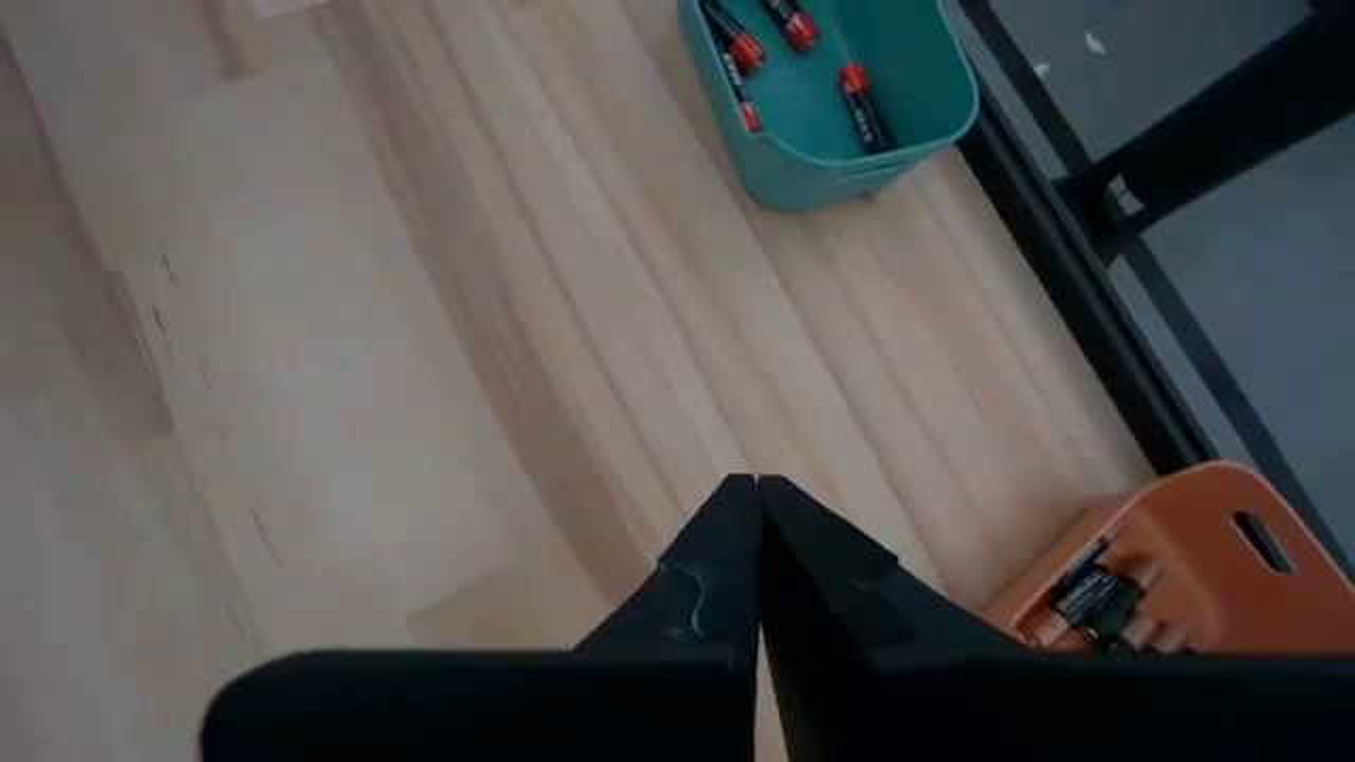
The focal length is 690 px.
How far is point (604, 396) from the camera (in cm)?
29.9
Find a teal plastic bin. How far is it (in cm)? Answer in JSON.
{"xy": [807, 168], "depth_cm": 28.1}
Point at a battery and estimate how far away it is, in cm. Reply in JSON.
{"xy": [735, 41], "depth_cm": 33.9}
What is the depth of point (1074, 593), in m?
0.290
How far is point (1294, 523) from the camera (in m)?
0.283
